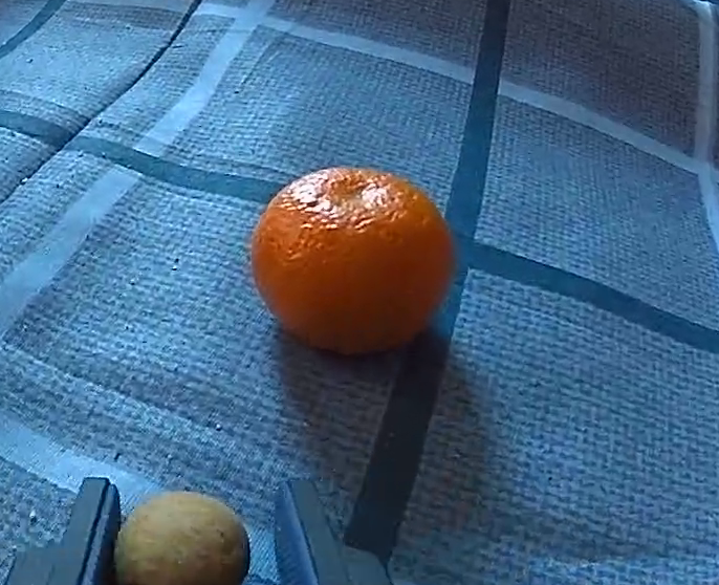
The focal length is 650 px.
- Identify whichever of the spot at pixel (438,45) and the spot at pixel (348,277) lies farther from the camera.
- That's the spot at pixel (438,45).
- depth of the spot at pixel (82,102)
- Around 0.220 metres.
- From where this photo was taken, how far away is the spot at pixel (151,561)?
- Depth: 0.092 metres.
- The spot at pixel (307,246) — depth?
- About 0.141 metres.
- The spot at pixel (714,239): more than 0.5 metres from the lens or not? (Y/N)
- N
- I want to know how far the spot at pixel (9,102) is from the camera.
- It's about 0.214 metres away.
